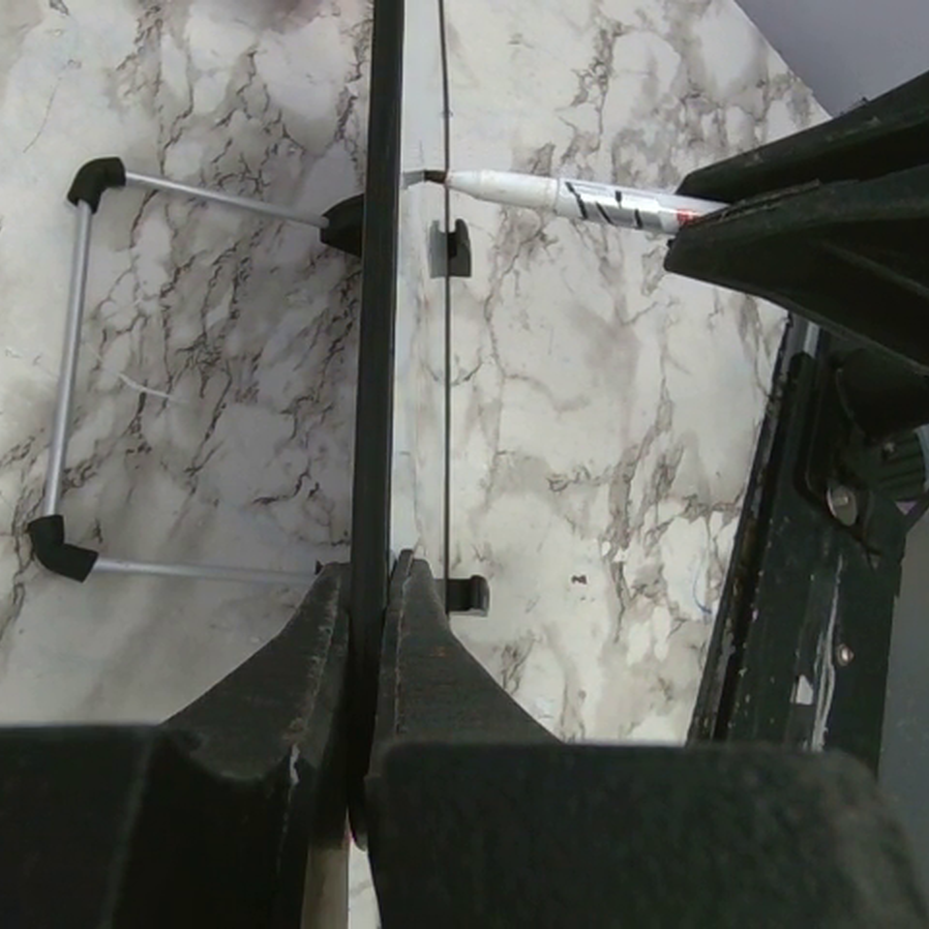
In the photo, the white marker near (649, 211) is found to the right of the gripper.
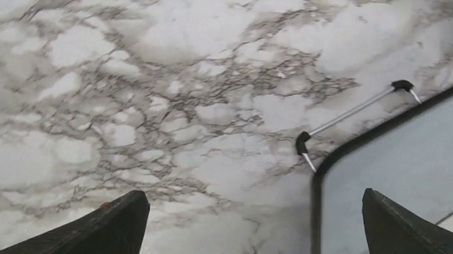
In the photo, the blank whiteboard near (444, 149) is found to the right of the gripper.
